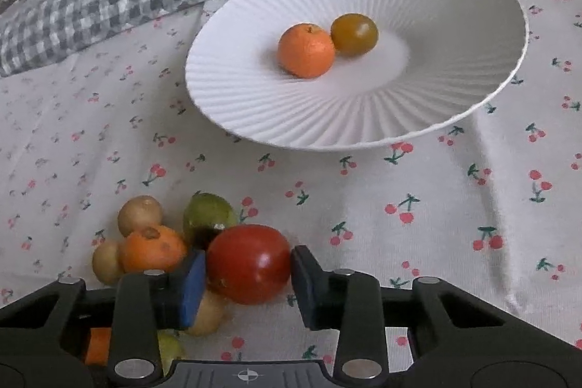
With the gripper camera view in mind, would the orange fruit at (x=304, y=48) be wider than 0.65 in? Write 1 for yes and 0 for no.
Answer:
1
Looking at the frame, which way is the tomato at (x=247, y=258) from the orange fruit at (x=304, y=48), up or down?
Answer:
down
Image-space vertical direction needed to move the green fruit at (x=209, y=214) onto the plate at (x=451, y=27): up or down?
Answer:
up
